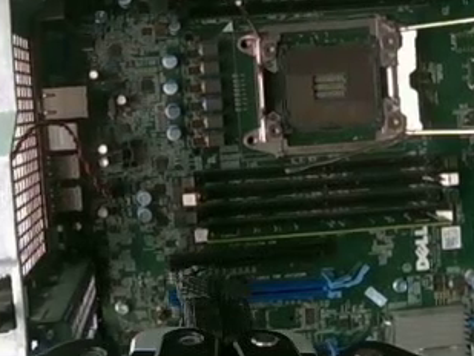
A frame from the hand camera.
How far does the CPU socket seen at (x=324, y=86) lie from the point of view of this shot, in millimeters? Reply in plain English.
Along the camera's viewing axis, the CPU socket seen at (x=324, y=86) is 353 millimetres out.

What is the distance between the camera and the motherboard seen at (x=137, y=124), in millimeters? Reply in plain English.
The camera sees the motherboard seen at (x=137, y=124) at a depth of 345 millimetres.

How far back from the lens is the spot at (x=330, y=337), in millimeters? Reply in plain English.
The distance from the camera to the spot at (x=330, y=337) is 374 millimetres.

In this image, is the spot at (x=186, y=94) over 200 millimetres away from the camera? Yes or no?
Yes.

Checking: how far is the spot at (x=292, y=88) from my camera right now, in millimeters? Reply in plain English.
From the lens, the spot at (x=292, y=88) is about 351 millimetres away.

So how far is the motherboard seen at (x=137, y=124) from the CPU socket seen at (x=324, y=86), in millimeters? Reply in plain English.
The distance of the motherboard seen at (x=137, y=124) from the CPU socket seen at (x=324, y=86) is about 111 millimetres.

Depth estimate for the spot at (x=120, y=86), please. (in millimeters) Reply in plain English.
The depth of the spot at (x=120, y=86) is 341 millimetres.

